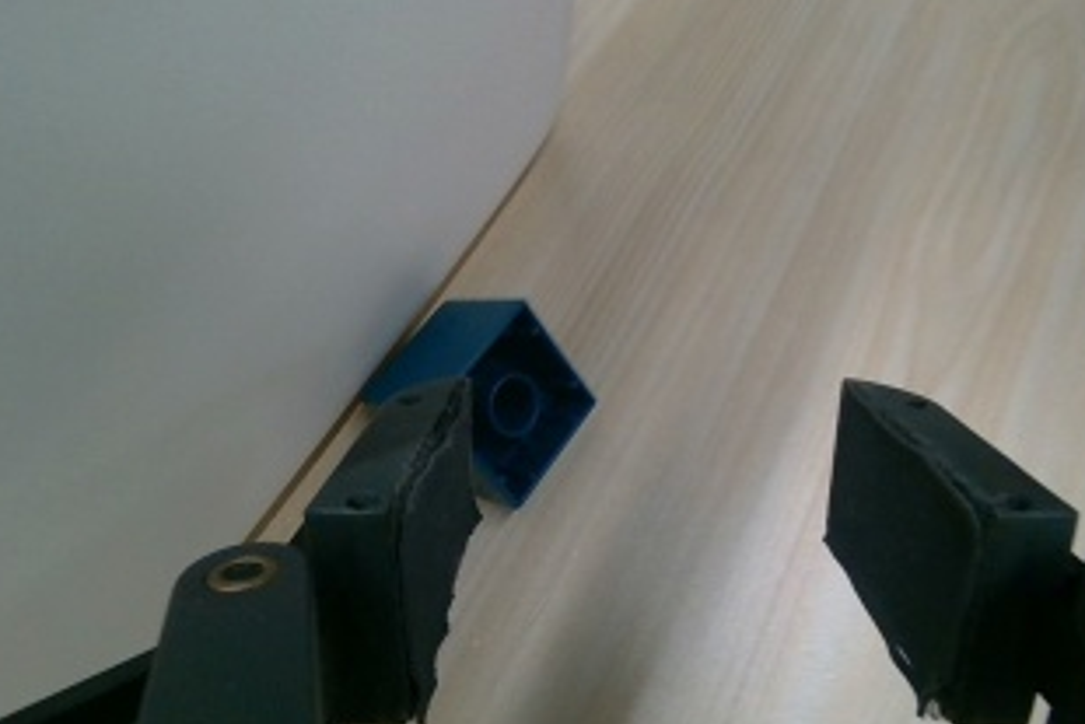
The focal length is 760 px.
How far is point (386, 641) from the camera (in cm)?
7.5
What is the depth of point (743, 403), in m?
0.185
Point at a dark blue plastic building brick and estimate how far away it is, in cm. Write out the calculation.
Location: (484, 341)
Endpoints: (421, 334), (562, 444)
Span in pixels = sqrt((562 - 421)^2 + (444 - 334)^2) = 179 px
Physical span: about 3.8 cm
Depth = focal length * physical span / span in pixels = 760 * 3.8 / 179 = 16.1 cm
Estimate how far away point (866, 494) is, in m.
0.094
